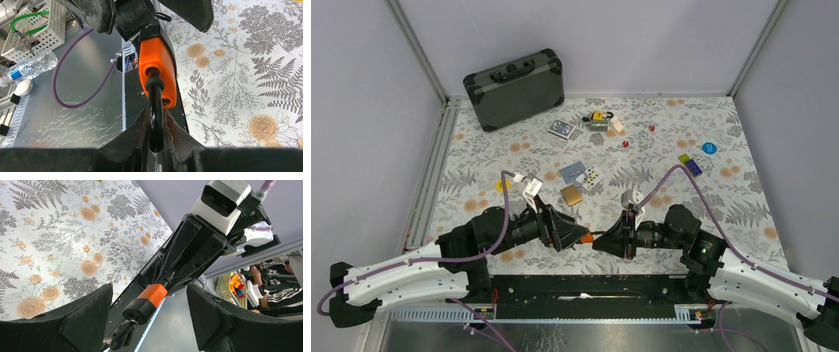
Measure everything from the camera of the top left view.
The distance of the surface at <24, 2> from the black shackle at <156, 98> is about 1.40 m.
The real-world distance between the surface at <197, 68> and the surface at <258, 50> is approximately 0.12 m.
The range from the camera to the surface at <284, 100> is 0.32 m.
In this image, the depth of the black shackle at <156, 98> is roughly 0.11 m.
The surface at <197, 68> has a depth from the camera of 0.42 m.
